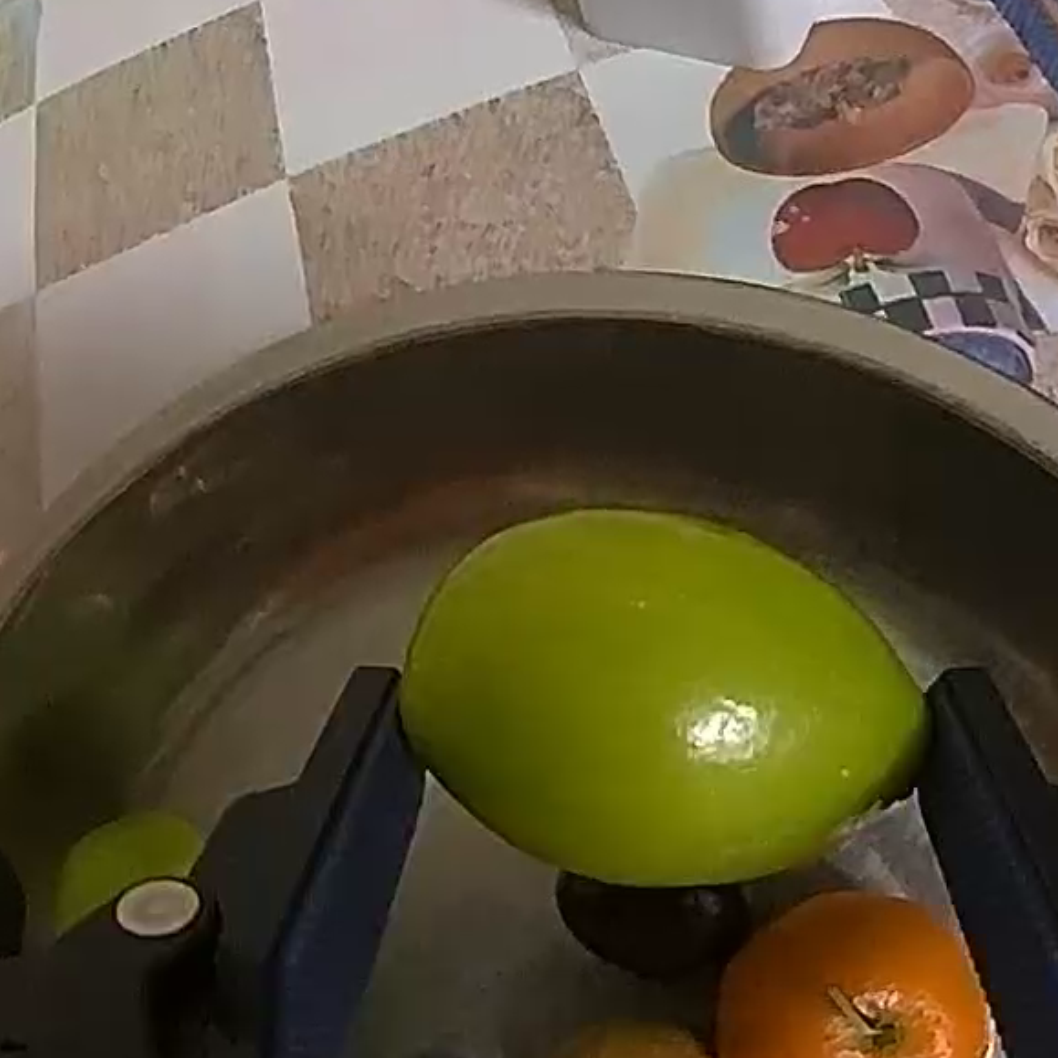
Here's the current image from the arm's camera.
- If the mandarin at (854, 1020) were slid straight up to the top edge of the photo, would it still be in the left half?
- no
- With the camera turned upside down around its lens axis, which side of the mandarin at (854, 1020) would the green mango be on, left or right?
- right
- Suppose the image is mirrored top-to-bottom; is the mandarin at (854, 1020) then positioned higher in it than the green mango?
- yes
